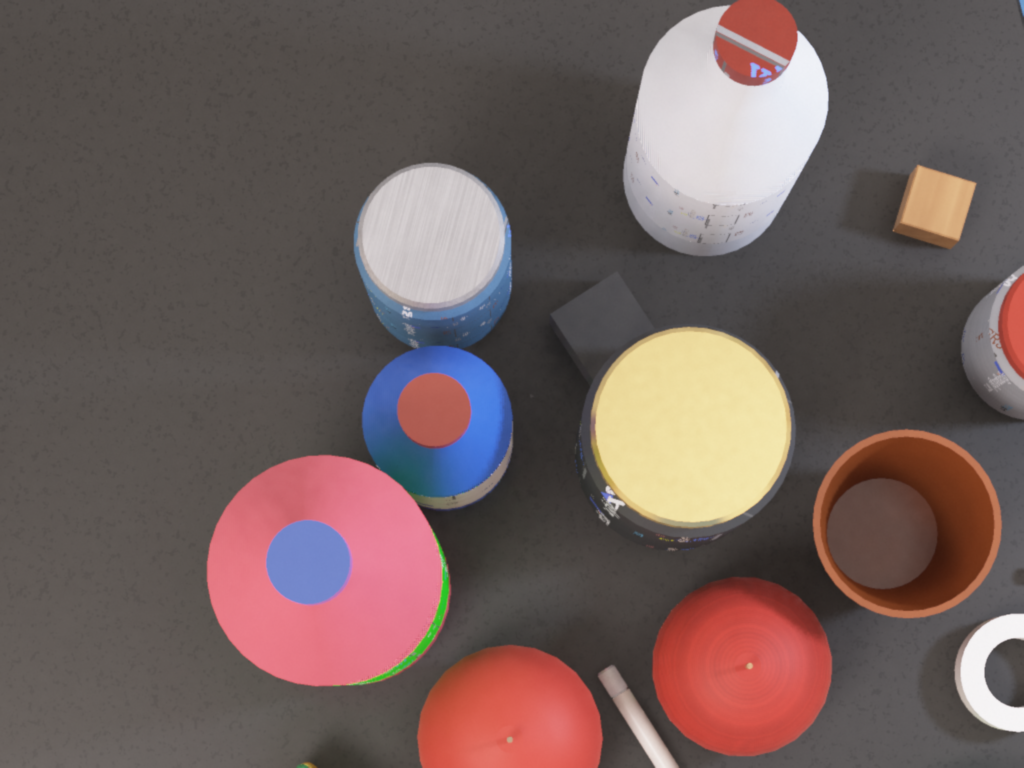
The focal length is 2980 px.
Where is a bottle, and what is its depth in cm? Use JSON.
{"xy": [723, 126], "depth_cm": 116.0}
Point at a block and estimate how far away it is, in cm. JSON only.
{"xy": [934, 207], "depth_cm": 135.7}
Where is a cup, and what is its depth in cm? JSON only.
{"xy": [907, 523], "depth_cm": 136.6}
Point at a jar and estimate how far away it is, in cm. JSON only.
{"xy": [684, 436], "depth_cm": 122.4}
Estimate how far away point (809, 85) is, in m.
1.18
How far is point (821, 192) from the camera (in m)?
1.39
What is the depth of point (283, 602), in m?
1.08
